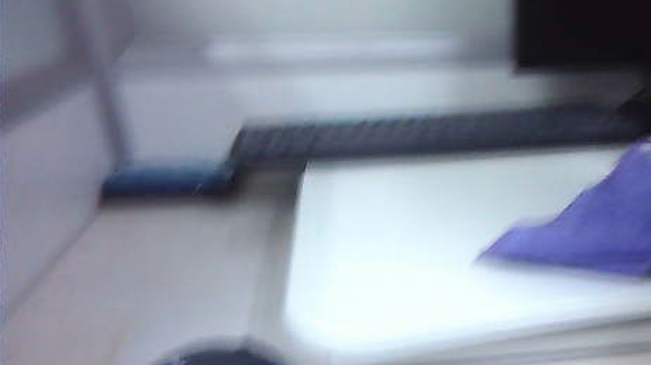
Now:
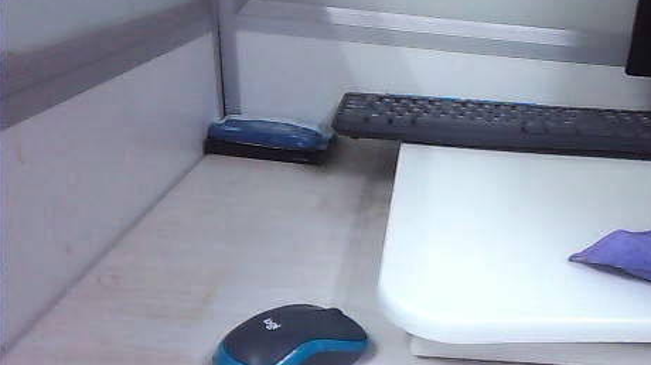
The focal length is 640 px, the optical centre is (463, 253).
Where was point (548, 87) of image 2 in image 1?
[440, 96]
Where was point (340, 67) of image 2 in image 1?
[232, 101]
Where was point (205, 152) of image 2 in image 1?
[101, 207]
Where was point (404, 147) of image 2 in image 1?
[305, 174]
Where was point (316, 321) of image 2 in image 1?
[227, 357]
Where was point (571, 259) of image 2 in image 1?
[477, 260]
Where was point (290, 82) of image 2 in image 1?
[182, 124]
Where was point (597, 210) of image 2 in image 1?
[502, 207]
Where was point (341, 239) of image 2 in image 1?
[252, 273]
